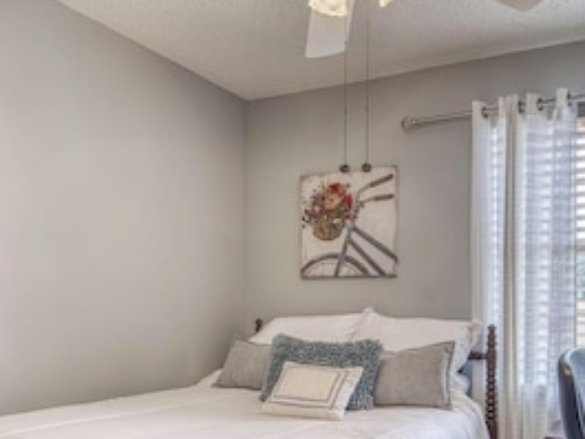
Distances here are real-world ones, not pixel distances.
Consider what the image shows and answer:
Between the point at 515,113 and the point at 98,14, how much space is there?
2085 millimetres

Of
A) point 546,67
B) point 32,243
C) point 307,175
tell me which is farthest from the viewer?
point 307,175

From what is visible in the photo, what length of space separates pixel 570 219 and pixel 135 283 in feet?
7.29

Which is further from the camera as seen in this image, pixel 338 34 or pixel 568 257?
pixel 568 257

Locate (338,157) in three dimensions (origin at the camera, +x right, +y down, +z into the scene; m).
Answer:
(0.29, -0.35, 3.99)

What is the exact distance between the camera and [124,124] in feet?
11.2

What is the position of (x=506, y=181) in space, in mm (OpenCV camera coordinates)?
(1092, -175, 3319)

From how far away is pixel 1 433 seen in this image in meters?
2.07

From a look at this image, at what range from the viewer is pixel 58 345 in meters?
2.91

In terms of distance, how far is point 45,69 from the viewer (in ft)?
9.85

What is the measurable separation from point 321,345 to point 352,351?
6.2 inches

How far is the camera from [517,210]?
10.7 feet

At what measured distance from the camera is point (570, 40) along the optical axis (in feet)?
11.1

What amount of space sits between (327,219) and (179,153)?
0.94m

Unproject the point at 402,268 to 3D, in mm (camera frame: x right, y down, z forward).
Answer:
(636, 292, 3687)

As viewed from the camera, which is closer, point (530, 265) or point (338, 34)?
point (338, 34)

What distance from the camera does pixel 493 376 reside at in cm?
318

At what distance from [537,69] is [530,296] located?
119 cm

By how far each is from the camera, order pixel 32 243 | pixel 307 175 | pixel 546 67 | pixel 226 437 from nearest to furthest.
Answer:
pixel 226 437 → pixel 32 243 → pixel 546 67 → pixel 307 175

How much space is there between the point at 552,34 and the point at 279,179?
175 cm

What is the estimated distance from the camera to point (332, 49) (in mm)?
2303

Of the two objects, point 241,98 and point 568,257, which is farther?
point 241,98

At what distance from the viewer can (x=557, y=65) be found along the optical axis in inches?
135
